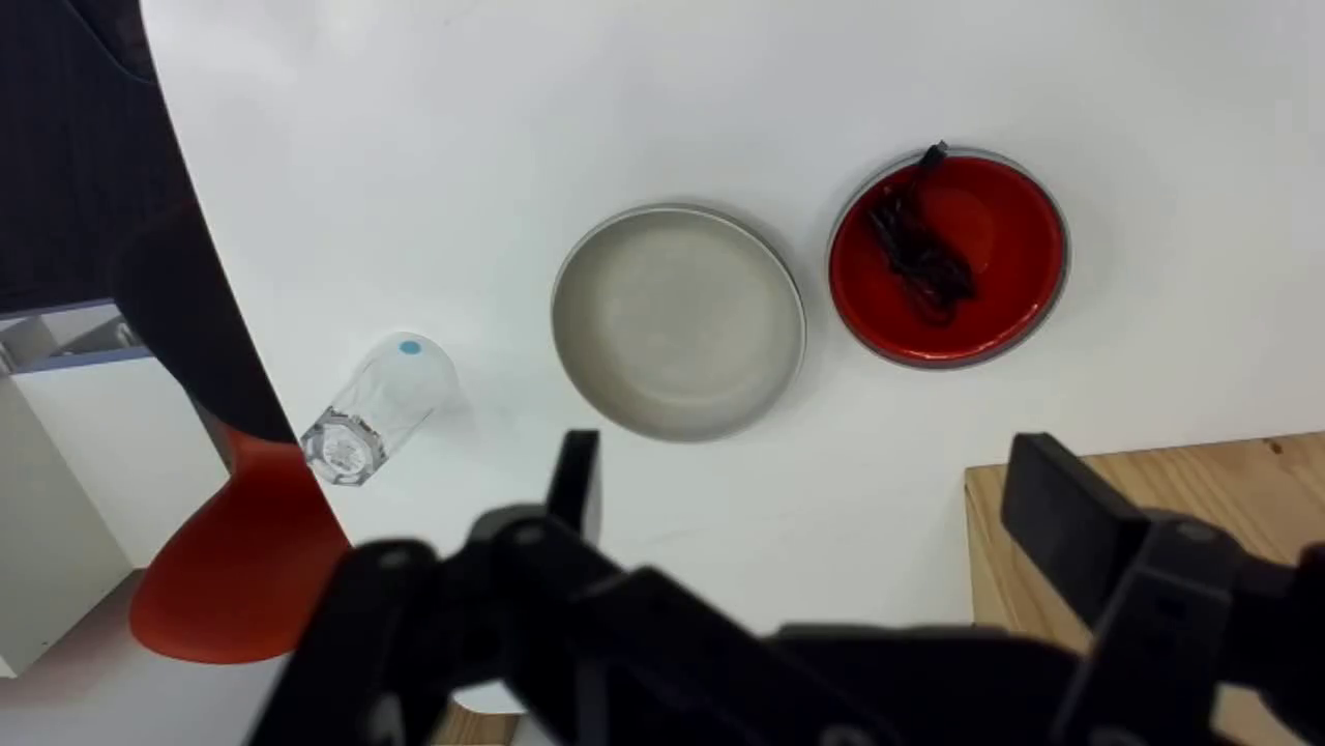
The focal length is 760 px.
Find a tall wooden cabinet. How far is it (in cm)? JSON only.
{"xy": [1211, 478], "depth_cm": 64.4}
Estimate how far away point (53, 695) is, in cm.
139.0
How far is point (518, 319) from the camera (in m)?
0.73
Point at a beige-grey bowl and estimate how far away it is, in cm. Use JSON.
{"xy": [678, 321], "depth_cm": 69.1}
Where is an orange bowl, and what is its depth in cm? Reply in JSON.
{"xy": [1020, 302], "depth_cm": 58.4}
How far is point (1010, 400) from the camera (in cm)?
69.0
